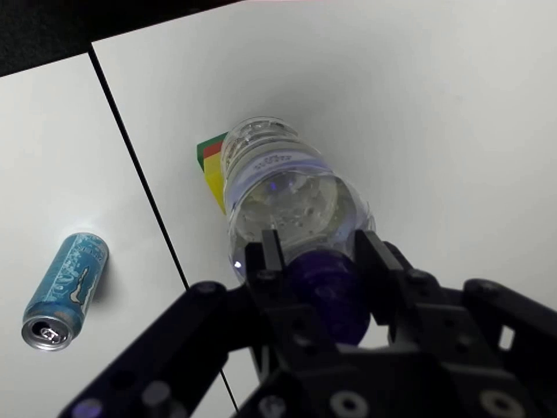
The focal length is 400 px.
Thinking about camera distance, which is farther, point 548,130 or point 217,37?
point 548,130

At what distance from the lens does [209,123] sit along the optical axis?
50.5cm

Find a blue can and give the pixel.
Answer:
(65, 290)

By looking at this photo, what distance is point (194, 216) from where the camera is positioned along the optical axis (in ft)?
1.856

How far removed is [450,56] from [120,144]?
0.433m

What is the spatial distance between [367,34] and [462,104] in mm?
169

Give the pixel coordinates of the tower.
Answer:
(213, 175)

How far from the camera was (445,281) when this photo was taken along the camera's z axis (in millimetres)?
713

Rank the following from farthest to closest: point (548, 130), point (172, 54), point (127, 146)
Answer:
1. point (548, 130)
2. point (127, 146)
3. point (172, 54)

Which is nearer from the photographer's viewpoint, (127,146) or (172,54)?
(172,54)

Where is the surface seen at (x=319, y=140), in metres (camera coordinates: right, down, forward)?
(0.055, -0.093, 0.544)

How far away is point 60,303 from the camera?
0.423 meters

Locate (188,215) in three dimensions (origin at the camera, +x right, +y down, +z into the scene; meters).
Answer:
(-0.130, 0.010, 0.563)

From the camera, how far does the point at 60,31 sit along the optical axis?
1.046 m

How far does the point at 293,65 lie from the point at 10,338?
0.619 m

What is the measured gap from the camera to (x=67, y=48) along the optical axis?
1.070m

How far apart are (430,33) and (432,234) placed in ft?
0.997

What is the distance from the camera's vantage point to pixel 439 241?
667 mm

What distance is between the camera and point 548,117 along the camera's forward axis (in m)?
0.590
